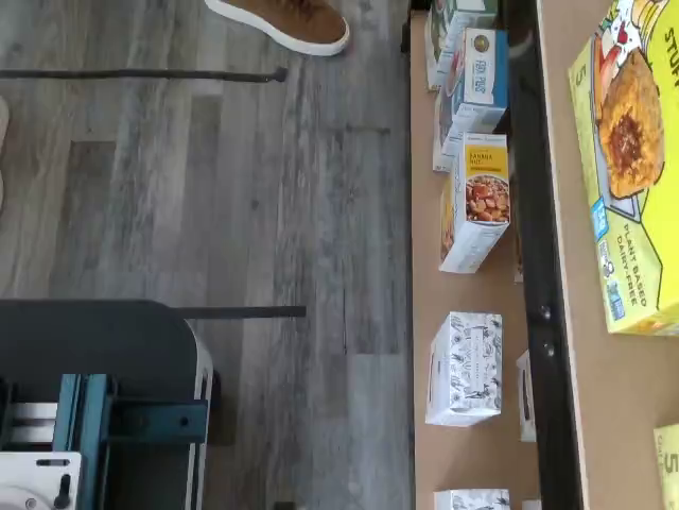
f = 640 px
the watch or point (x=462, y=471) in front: watch not visible
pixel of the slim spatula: not visible
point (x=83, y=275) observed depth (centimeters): 107.9
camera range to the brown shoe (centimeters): 122.0
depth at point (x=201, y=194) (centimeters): 112.5
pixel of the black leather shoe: black leather shoe not found
